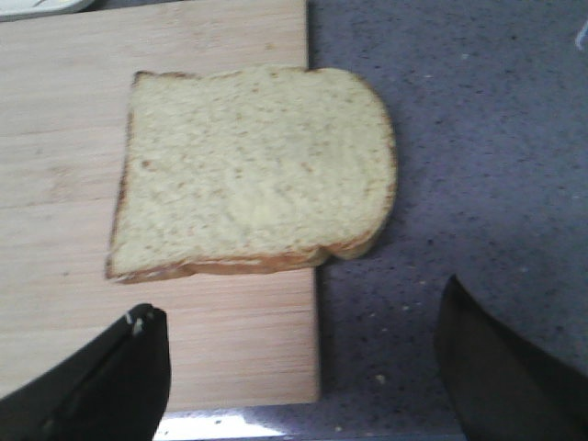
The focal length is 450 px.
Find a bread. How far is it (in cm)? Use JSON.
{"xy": [260, 169], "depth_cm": 23.3}
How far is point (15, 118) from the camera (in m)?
0.27
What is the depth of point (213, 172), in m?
0.23
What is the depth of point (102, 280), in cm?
23.8
